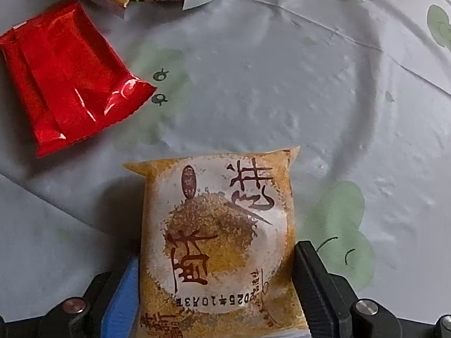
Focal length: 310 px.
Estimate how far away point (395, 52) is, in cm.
17.9
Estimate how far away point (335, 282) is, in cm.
8.6
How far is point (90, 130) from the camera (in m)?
0.126
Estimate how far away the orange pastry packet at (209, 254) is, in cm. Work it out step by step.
True span: about 5.4 cm
Endpoints: (140, 259), (292, 250)
Span in pixels = sqrt((292 - 140)^2 + (259 - 250)^2) = 152 px
Depth = focal length * true span / span in pixels = 310 * 5.4 / 152 = 11.0 cm
